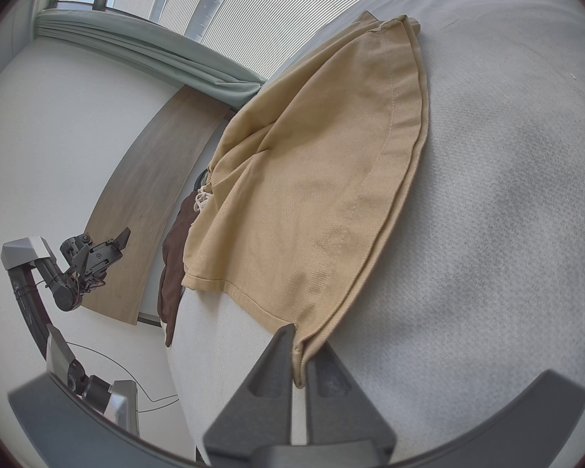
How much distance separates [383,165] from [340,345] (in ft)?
0.29

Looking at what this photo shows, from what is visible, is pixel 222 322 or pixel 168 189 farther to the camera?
pixel 168 189

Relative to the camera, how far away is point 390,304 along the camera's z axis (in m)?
0.07

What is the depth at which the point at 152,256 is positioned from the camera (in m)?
0.76

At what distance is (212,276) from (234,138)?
0.18 m

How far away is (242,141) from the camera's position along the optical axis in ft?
0.75

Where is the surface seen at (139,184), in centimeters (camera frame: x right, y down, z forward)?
(-80.3, -25.8, 76.3)

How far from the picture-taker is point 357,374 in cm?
6.3

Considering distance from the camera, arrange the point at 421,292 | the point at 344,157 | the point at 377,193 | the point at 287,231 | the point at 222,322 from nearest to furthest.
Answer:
the point at 421,292 < the point at 377,193 < the point at 344,157 < the point at 287,231 < the point at 222,322

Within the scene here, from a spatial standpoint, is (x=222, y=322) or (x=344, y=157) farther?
(x=222, y=322)

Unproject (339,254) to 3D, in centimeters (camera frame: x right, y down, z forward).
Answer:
(2.2, 1.0, 8.3)

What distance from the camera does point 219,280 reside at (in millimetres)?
193

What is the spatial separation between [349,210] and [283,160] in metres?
0.12

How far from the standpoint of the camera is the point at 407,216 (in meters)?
0.07

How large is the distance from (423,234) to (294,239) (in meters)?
0.08

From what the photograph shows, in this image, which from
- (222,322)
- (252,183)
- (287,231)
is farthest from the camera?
(252,183)

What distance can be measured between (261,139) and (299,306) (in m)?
0.20

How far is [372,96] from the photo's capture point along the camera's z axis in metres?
0.10

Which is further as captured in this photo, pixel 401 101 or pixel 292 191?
pixel 292 191

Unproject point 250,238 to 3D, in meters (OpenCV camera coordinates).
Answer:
(-0.041, 0.004, 0.177)

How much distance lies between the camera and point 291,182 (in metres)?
0.15

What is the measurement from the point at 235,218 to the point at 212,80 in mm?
1254

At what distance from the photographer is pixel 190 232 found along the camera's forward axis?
11.99 inches
